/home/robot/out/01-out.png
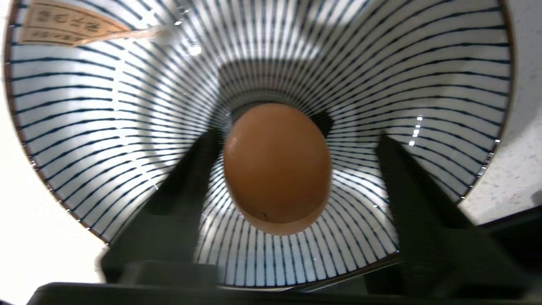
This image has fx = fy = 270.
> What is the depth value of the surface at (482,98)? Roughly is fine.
12 centimeters.
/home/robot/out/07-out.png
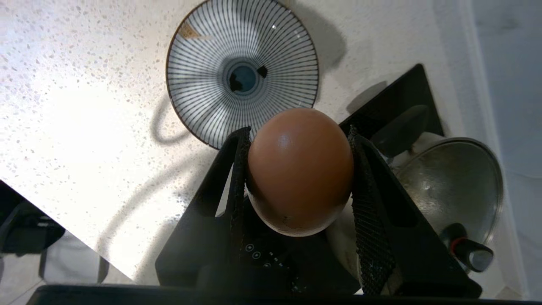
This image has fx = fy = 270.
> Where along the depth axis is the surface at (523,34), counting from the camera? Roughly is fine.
41 centimeters.
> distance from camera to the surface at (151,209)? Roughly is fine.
35 centimeters.
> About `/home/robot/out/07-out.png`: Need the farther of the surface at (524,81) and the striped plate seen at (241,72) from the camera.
The surface at (524,81).
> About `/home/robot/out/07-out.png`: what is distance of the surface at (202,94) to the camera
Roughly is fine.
32 centimeters.
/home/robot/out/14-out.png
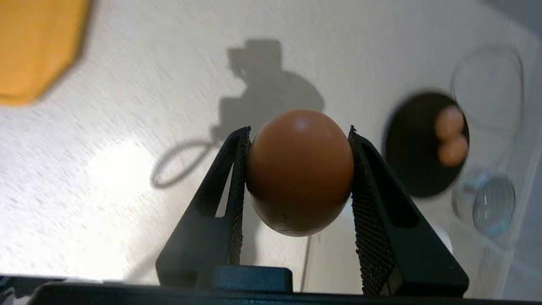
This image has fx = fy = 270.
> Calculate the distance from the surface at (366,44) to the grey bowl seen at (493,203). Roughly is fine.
43 centimeters.
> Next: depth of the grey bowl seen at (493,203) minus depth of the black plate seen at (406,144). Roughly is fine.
9 centimeters.
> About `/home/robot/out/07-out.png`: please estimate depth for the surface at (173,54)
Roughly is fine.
30 centimeters.
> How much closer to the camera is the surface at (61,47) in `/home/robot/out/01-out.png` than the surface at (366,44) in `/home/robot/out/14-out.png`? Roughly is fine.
33 centimeters.
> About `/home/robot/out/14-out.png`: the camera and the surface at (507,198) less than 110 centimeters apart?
Yes.
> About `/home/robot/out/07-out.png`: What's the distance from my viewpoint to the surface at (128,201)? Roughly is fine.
34 centimeters.
